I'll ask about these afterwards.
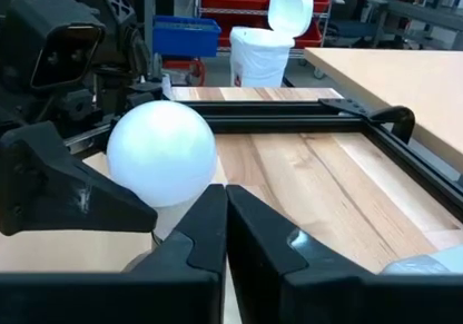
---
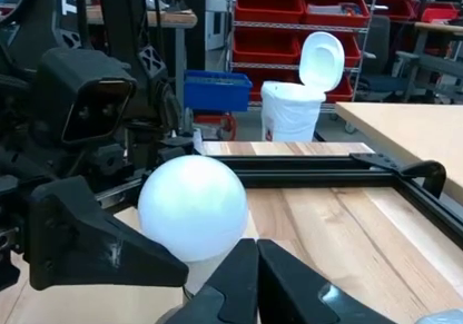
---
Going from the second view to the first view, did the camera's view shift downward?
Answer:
Yes.
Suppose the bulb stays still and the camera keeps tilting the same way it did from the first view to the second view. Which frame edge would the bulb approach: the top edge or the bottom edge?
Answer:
The bottom edge.
